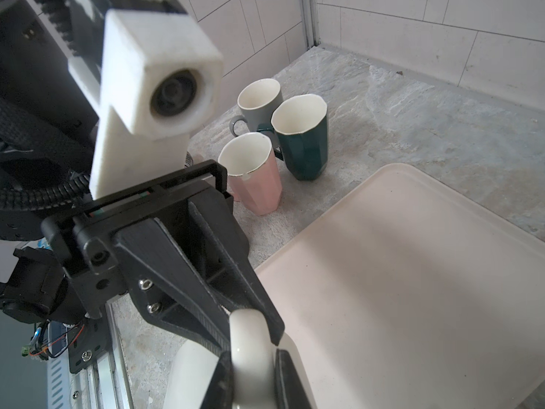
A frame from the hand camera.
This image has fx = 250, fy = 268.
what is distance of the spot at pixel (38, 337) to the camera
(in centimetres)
37.6 cm or so.
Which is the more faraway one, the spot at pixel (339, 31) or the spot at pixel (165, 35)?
the spot at pixel (339, 31)
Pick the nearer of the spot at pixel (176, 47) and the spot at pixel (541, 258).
I'd say the spot at pixel (176, 47).
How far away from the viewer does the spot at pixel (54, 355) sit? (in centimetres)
The depth is 36.9 cm.
